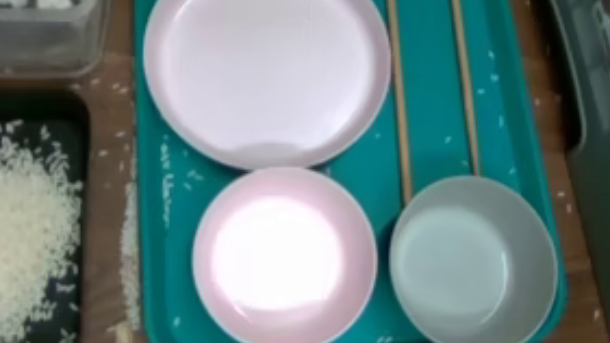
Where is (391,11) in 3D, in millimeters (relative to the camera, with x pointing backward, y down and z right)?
(-570, -132, 72)

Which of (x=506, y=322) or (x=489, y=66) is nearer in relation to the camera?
(x=506, y=322)

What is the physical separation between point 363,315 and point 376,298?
0.02 metres

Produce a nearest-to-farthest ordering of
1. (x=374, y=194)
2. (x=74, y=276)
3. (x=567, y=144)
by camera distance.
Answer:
(x=74, y=276) < (x=374, y=194) < (x=567, y=144)

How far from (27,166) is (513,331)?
0.35 m

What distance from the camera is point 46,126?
510mm

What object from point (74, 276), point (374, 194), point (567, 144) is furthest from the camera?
point (567, 144)

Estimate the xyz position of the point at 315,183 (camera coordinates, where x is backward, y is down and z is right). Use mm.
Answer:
(-493, 7, 8)

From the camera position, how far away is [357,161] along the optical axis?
21.13 inches

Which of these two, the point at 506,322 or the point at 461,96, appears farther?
the point at 461,96

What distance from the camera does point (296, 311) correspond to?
0.49 metres

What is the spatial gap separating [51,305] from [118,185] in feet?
0.30

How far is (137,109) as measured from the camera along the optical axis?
0.52 meters

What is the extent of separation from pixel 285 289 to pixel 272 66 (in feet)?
0.56

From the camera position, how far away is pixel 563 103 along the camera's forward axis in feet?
1.90

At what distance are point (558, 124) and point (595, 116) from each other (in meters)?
0.05

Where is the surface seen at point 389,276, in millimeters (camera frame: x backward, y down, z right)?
(-519, 75, 62)

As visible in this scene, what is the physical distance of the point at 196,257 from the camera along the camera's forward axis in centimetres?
46.5

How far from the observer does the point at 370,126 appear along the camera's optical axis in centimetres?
54.6

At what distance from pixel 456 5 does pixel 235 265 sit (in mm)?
282

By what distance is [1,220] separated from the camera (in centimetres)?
48.6

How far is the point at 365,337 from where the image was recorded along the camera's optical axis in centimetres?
50.6

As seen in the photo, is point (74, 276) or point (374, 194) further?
point (374, 194)
